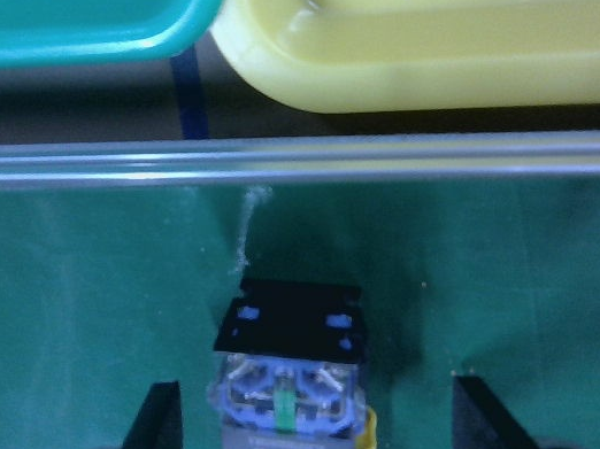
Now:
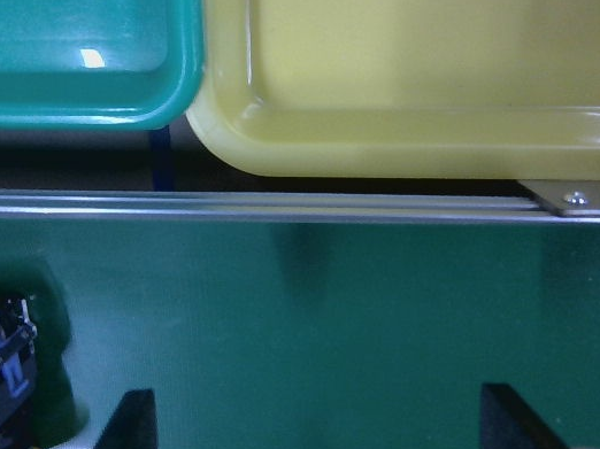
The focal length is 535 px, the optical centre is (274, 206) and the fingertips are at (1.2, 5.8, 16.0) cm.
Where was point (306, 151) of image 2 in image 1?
[380, 73]
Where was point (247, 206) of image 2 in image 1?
[296, 160]
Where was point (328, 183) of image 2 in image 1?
[411, 118]
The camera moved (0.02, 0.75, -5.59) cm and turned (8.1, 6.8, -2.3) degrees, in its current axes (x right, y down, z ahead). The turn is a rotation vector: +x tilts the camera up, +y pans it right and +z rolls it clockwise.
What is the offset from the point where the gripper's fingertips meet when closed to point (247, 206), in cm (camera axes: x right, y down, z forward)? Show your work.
In image 1: (296, 160)
Lens distortion: small
Corrected for the turn = (296, 160) rotated by (-8.1, -6.8, 2.3) degrees = (233, 235)
Shift in y = 235 - 206 = 29 px
Pixels from centre = 235 - 206 = 29 px
Depth = (focal length * move down - pixels from centre * move ahead) / shift = (535 * 0.75 - 29 * (-5.59)) / 29 = (401.25 - (-162.11)) / 29 = 563.36 / 29 = 19.4 cm
Right of the camera = (x - centre x) * depth / focal length = (247 - 274) * 19.4 / 535 = -1.0 cm
Down from the camera = (y - centre y) * depth / focal length = (206 - 206) * 19.4 / 535 = 0.0 cm
From the fingertips = (right, down, depth) - fingertips = (-1.0, 0.0, 19.4) - (1.2, 5.8, 16.0) = (-2.2, -5.8, 3.4) cm
Between the fingers? no
